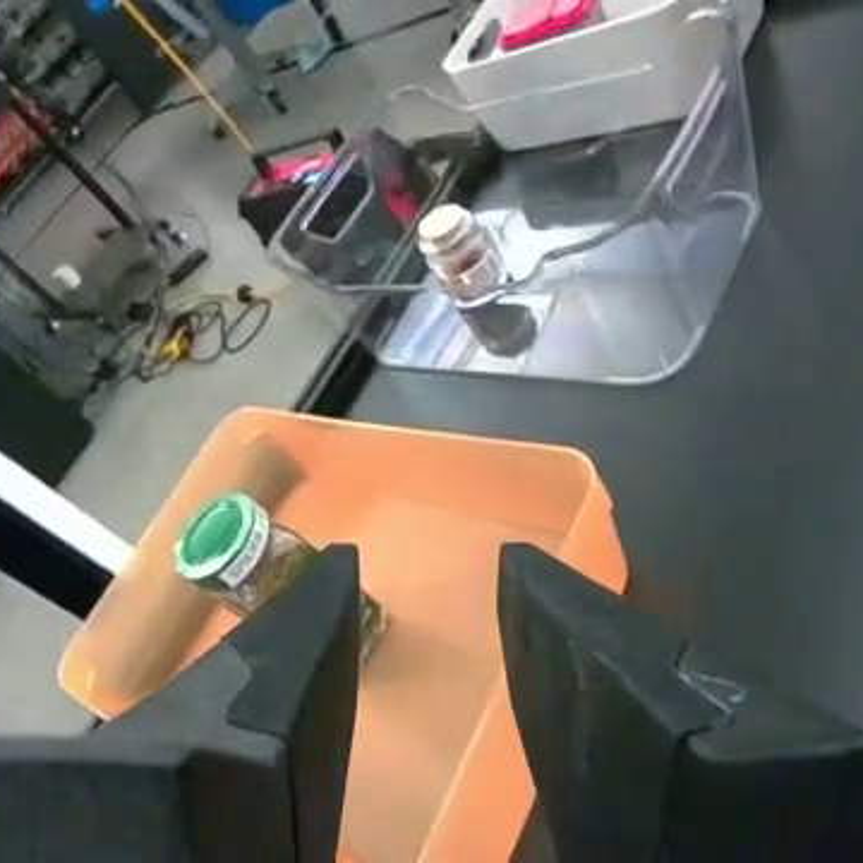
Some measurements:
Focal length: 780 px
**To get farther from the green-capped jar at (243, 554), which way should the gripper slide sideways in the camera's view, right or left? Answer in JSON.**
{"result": "right"}

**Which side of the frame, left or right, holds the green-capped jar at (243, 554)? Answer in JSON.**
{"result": "left"}

